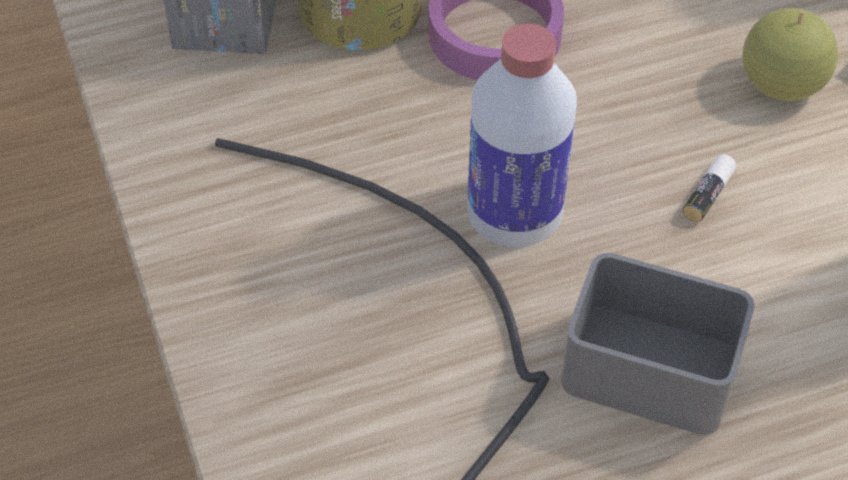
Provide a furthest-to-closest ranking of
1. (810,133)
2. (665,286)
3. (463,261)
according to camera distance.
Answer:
(810,133)
(463,261)
(665,286)

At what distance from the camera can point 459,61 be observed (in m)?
1.002

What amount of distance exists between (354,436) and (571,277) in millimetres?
171

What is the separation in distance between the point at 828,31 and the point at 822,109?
0.056 metres

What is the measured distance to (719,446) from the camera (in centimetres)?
83.3

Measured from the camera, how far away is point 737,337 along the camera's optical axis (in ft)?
2.816

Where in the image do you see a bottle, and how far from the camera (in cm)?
(520, 141), 84.3 cm

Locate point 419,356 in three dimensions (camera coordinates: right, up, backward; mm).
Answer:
(-3, -68, -869)

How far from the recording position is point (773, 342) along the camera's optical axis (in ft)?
2.877

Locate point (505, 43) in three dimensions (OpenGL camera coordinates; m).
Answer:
(0.045, 0.109, -0.823)

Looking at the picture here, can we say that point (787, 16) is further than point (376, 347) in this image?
Yes

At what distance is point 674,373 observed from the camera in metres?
0.802

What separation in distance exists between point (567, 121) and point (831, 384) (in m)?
0.216

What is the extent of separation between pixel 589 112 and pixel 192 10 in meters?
0.274

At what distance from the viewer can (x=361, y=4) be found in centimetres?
98.4

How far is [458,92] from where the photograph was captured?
1.001 metres

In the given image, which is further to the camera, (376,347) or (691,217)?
(691,217)

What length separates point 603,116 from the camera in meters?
0.988
